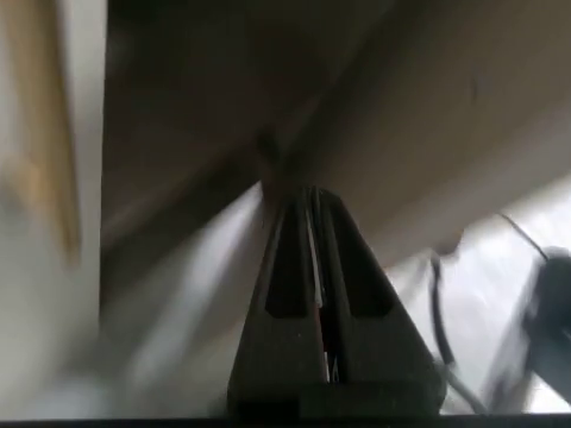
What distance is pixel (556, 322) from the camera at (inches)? 17.8 in
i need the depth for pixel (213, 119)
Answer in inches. 17.1 in
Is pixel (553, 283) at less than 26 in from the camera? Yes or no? yes
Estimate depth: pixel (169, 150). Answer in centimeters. 39.3 cm
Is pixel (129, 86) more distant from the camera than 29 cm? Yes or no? yes
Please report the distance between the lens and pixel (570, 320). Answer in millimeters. 453 mm
